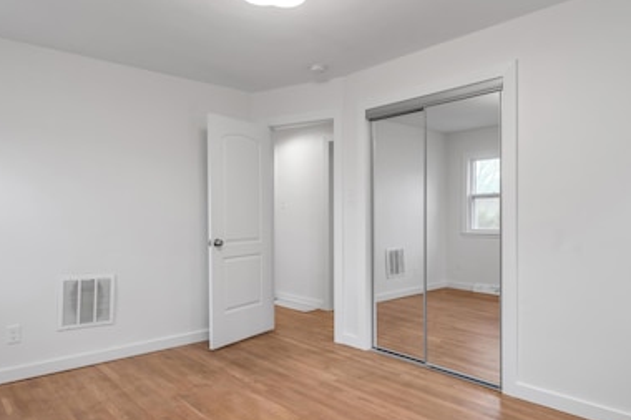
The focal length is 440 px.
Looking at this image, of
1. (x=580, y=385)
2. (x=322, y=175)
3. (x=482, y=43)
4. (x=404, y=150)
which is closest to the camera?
(x=580, y=385)

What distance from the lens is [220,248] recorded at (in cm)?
386

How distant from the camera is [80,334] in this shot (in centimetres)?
344

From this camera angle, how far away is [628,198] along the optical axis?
238cm

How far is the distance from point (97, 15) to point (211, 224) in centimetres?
174

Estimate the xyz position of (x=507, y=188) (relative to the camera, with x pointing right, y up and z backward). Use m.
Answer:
(1.27, 0.13, -2.88)

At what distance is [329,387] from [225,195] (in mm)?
1926

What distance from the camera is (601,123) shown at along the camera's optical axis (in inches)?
98.2

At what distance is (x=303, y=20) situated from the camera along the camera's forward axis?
9.43 feet

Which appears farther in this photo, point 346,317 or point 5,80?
point 346,317

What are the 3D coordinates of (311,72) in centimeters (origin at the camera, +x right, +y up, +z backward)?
(-3, 119, -388)

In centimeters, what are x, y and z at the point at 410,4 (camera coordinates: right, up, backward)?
(57, 121, -267)

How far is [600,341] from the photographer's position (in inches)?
96.1

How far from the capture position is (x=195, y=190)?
4156mm

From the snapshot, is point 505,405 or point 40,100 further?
point 40,100

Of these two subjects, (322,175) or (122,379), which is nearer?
(122,379)

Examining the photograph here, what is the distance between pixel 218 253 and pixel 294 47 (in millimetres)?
1819

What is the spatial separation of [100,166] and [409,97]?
2.55 m

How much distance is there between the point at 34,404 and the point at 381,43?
3394 millimetres

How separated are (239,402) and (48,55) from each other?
2908 mm

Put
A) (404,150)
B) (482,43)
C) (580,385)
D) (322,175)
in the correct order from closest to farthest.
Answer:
(580,385)
(482,43)
(404,150)
(322,175)

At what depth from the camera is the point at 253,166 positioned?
4.25 m

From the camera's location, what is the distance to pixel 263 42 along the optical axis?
324 cm
